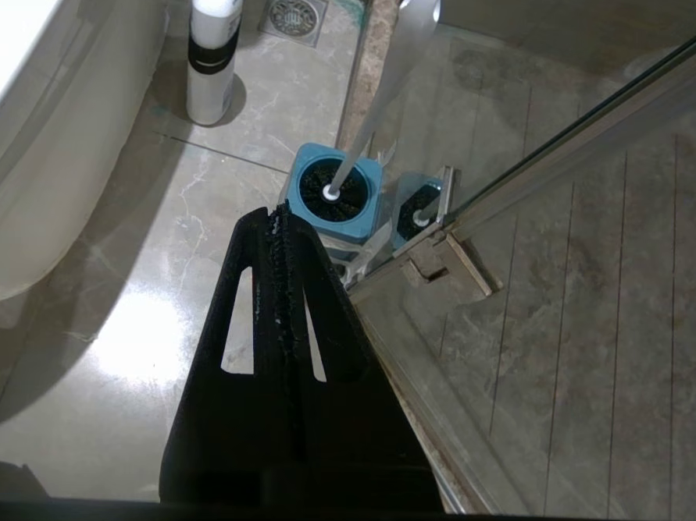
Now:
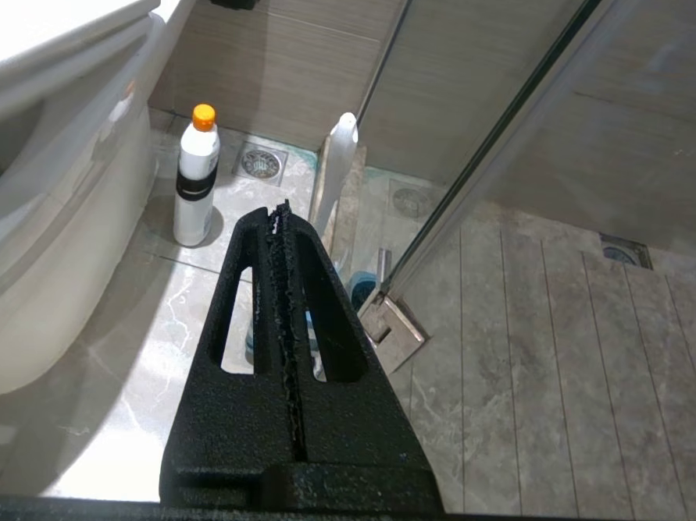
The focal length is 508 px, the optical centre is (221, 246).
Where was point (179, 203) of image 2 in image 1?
[192, 75]
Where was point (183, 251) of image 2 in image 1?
[199, 131]
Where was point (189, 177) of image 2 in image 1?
[203, 45]
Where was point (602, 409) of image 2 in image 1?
[661, 322]
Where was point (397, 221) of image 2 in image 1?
[456, 94]
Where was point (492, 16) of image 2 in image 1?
out of view
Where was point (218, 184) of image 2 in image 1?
[240, 45]
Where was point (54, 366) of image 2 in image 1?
[56, 267]
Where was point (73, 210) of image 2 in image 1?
[47, 110]
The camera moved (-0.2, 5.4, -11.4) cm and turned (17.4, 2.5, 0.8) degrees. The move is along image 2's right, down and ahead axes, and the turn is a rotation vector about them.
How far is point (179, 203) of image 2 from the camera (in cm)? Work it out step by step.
Same point in image 1: (192, 75)
Lens distortion: small
Without the rotation = (192, 75) rotated by (-17.4, -2.5, -0.8) degrees = (170, 236)
Disparity in y = 236 − 203 = 33 px
Pixels from centre = 236 − 246 = -10 px
Depth = (focal length × move down − pixels from centre × move ahead) ÷ disparity = (508 × 5.4 − (-10) × (-11.4)) ÷ 33 = (2743.2 − 114) ÷ 33 = 2629.2 ÷ 33 = 79.7 cm
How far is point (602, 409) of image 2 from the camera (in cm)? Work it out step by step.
Same point in image 1: (661, 322)
Lens distortion: too large to triangulate
Estimated depth ≈ 78.8 cm
